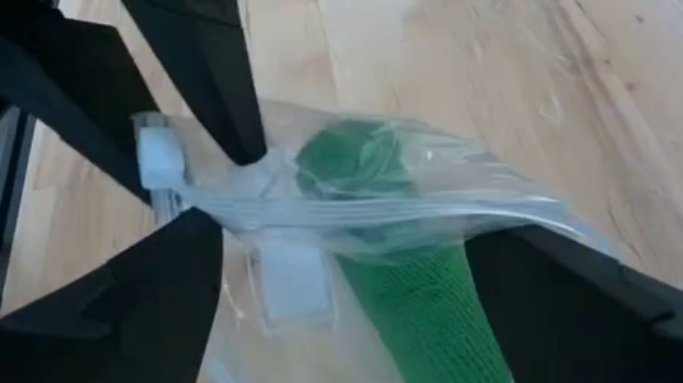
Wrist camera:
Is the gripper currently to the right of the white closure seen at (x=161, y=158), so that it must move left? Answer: yes
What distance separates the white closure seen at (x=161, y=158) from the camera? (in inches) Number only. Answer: 4
